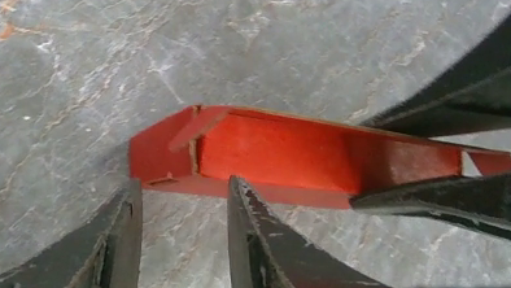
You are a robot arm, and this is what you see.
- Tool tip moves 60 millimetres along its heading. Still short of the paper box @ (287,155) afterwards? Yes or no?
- No.
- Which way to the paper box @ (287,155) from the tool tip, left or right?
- Relative to the gripper, the paper box @ (287,155) is on the right.
